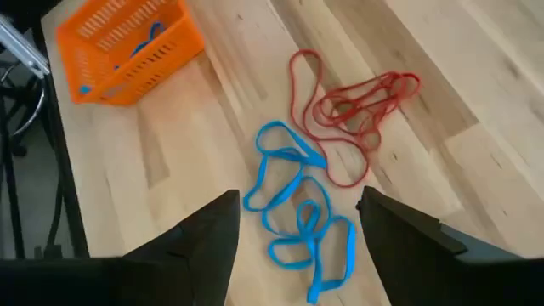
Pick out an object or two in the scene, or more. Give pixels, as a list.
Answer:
- blue rubber bands (299, 223)

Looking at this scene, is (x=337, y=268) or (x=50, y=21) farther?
(x=50, y=21)

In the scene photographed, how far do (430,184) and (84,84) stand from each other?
0.354 m

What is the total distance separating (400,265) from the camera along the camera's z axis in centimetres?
7.7

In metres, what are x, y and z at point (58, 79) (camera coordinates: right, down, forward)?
(-0.311, -0.106, 0.388)

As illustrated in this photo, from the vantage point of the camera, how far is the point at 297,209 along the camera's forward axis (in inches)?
9.55

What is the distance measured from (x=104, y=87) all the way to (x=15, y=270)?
0.971 feet

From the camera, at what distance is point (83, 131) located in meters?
0.351

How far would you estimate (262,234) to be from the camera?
25.0 cm

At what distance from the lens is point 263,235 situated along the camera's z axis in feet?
0.819

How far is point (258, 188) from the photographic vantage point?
25.9 cm

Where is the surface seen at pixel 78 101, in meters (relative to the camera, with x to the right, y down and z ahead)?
(-0.205, -0.054, 0.281)

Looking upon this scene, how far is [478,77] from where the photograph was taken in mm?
216

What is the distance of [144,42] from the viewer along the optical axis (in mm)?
329

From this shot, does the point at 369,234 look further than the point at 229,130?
No

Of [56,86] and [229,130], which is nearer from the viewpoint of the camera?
[229,130]

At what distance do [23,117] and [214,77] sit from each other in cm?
196.0

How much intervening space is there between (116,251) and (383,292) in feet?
0.898
